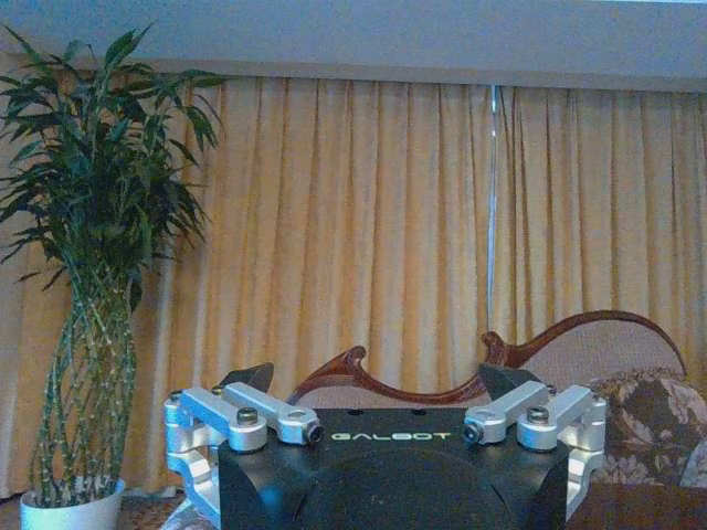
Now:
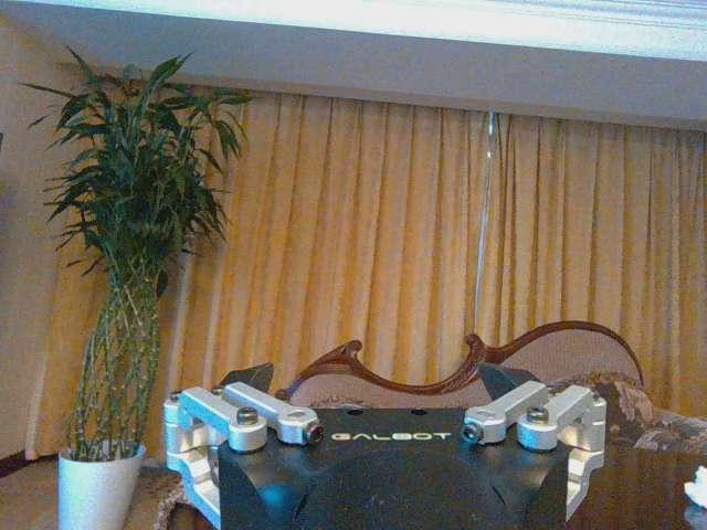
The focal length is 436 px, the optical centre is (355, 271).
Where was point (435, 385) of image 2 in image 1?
[451, 393]
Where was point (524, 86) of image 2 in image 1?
[531, 51]
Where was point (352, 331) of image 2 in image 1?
[355, 336]
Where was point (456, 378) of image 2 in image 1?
[474, 383]
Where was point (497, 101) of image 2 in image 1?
[497, 71]
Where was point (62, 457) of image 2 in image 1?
[24, 504]
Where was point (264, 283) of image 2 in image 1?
[254, 287]
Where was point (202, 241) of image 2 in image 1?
[181, 244]
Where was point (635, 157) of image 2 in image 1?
[654, 127]
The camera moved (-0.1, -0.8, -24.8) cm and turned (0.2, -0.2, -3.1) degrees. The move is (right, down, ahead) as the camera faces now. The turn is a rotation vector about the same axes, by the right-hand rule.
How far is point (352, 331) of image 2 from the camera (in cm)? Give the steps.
In image 1: (355, 336)
Lens distortion: small
With the camera's turn undone = (355, 336) rotated by (-0.2, 0.2, 3.1) degrees = (353, 338)
Parallax in y = 338 - 331 = 7 px, too small to triangulate
Estimated depth ~ 253.3 cm
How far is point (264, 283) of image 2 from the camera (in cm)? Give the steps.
In image 1: (254, 287)
Lens distortion: small
With the camera's turn undone = (254, 287) rotated by (-0.2, 0.2, 3.1) degrees = (255, 283)
Parallax in x = 255 - 264 = -9 px, too small to triangulate
Estimated depth ~ 258.0 cm
